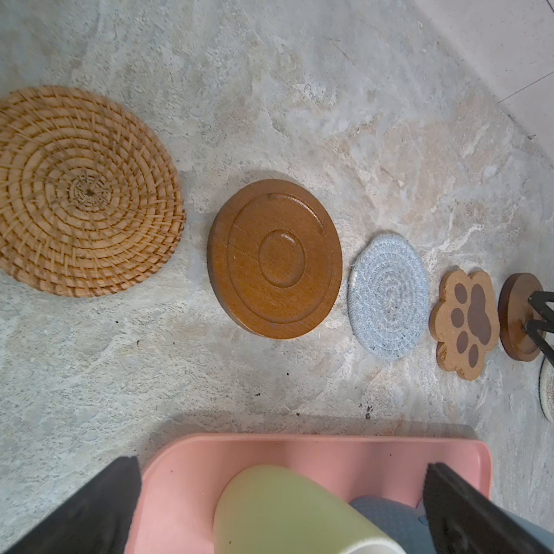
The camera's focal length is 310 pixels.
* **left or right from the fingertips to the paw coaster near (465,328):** right
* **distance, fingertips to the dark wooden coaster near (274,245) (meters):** 0.160
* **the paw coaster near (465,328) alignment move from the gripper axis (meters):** 0.210 right; 0.104 down
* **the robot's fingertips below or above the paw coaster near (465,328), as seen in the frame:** below
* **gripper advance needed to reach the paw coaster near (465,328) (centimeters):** 23.5
